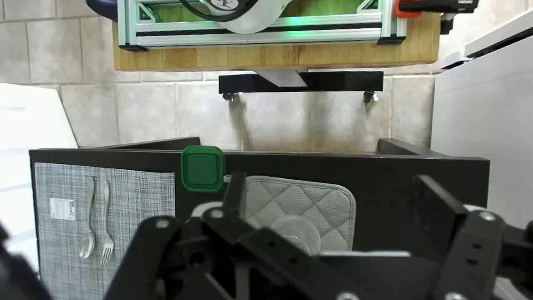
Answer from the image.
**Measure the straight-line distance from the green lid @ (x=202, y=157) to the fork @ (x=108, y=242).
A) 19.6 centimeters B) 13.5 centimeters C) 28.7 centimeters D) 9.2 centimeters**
C) 28.7 centimeters

